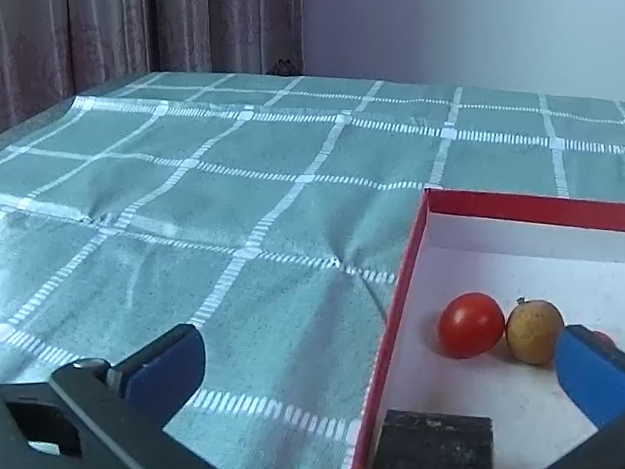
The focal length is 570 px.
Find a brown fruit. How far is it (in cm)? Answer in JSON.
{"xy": [535, 324], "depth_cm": 22.2}
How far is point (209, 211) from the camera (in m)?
0.350
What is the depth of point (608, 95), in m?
1.100
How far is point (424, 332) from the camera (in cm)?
25.0
